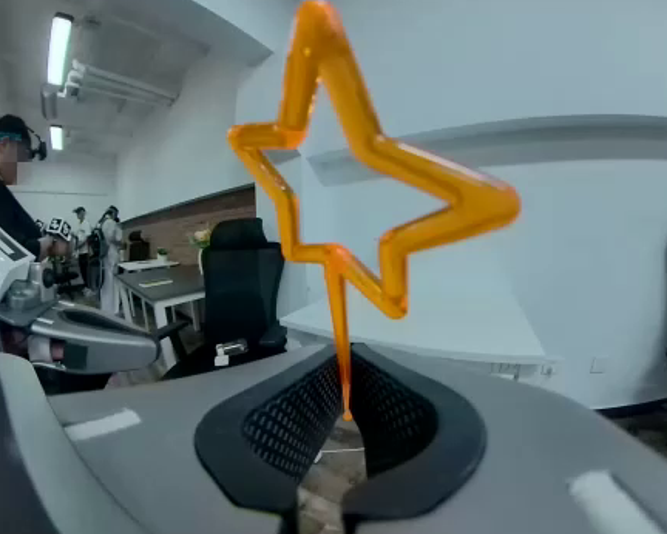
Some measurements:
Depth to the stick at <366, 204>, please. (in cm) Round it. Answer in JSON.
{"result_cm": 120}
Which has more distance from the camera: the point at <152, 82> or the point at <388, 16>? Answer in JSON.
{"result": "point at <152, 82>"}
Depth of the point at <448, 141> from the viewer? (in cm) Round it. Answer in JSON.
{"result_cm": 91}
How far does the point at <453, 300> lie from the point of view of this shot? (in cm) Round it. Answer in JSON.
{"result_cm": 88}
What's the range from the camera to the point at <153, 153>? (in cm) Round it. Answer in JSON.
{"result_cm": 261}
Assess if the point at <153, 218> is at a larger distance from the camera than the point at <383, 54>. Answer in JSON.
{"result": true}
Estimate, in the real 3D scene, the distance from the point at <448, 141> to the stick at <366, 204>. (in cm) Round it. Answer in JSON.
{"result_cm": 52}
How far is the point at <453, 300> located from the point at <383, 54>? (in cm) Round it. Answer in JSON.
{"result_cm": 119}
